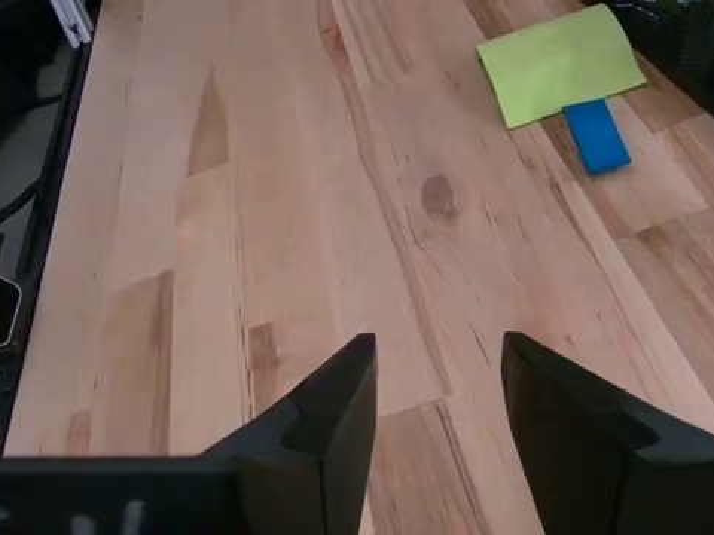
From where the picture was taken, the spot at pixel <502, 513> is about 168 millimeters away.
Straight-line distance, the spot at pixel <8, 415> to the spot at pixel <228, 357>: 128 millimeters.
The spot at pixel <8, 415> sits 268 millimeters from the camera.
Behind the spot at pixel <454, 482>, at a greater camera distance, sits the spot at pixel <406, 211>, by 72 millimeters.
The distance separating the spot at pixel <406, 211> and the spot at pixel <502, 513> is roughly 146 millimeters.
The distance between the lens and the spot at pixel <402, 312> is 222 millimeters.
The spot at pixel <12, 290> lies at a distance from the spot at pixel <454, 482> of about 268 millimeters.
